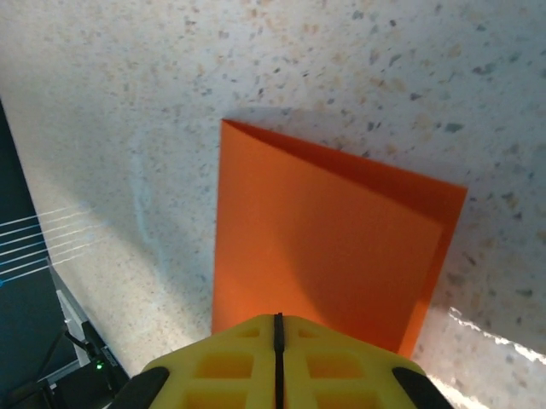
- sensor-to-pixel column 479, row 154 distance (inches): 2.9
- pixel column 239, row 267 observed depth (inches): 5.2
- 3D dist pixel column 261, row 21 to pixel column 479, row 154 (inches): 3.0
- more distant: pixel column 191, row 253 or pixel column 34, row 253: pixel column 34, row 253
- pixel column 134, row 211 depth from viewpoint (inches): 9.4
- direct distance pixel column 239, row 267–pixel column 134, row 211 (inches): 5.4
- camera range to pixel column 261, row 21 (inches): 4.2
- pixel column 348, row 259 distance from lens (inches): 3.6
